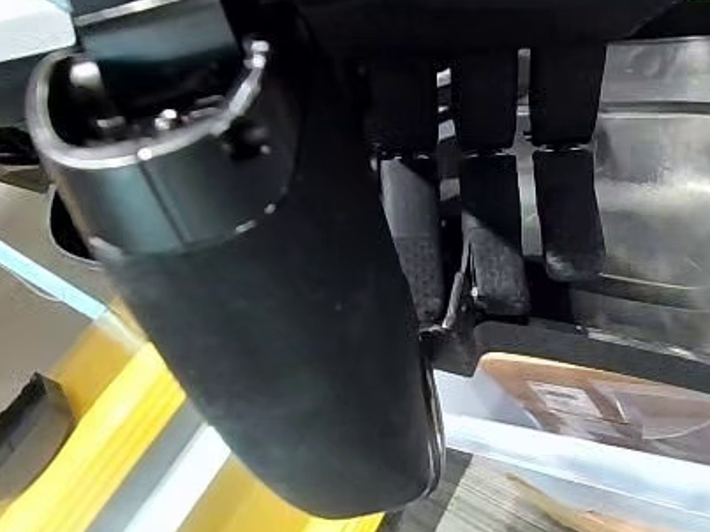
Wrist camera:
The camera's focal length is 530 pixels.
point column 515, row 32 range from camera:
7.4 cm
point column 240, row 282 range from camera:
6.4 cm
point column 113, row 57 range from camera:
5.8 cm
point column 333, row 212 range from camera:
6.6 cm
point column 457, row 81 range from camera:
11.1 cm
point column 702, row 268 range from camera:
13.7 cm
